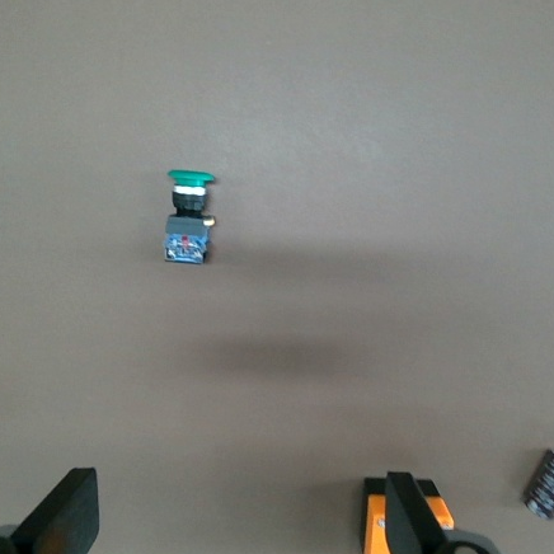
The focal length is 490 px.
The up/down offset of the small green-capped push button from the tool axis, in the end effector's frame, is 5.4 inches up.
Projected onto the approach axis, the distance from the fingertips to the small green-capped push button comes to 10.3 inches.
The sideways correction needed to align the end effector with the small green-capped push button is 2.5 inches to the left.
